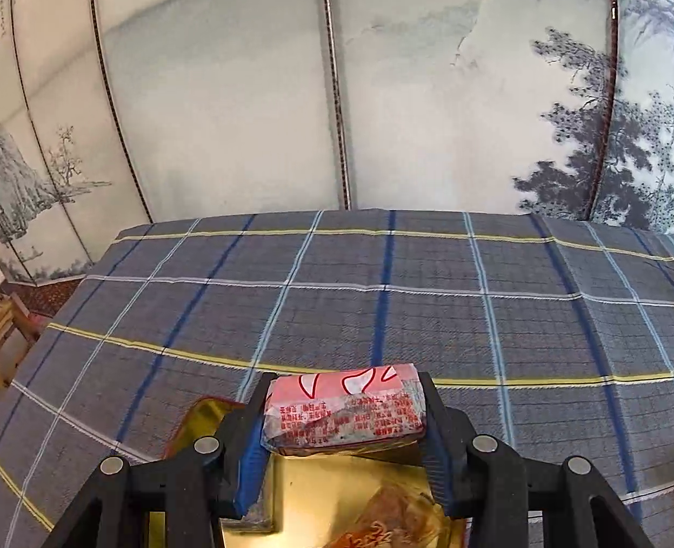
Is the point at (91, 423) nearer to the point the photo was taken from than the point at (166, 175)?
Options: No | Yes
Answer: Yes
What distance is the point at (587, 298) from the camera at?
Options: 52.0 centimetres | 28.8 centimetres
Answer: 28.8 centimetres
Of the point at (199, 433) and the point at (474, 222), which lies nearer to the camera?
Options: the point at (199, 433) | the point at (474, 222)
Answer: the point at (199, 433)
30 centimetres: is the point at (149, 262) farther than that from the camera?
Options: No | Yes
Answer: Yes
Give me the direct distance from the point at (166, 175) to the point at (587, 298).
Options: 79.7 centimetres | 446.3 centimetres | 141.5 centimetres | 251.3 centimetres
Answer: 79.7 centimetres
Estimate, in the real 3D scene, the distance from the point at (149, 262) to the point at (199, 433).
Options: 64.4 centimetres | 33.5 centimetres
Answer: 33.5 centimetres
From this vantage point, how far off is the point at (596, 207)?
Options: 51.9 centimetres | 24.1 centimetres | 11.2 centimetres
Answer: 51.9 centimetres
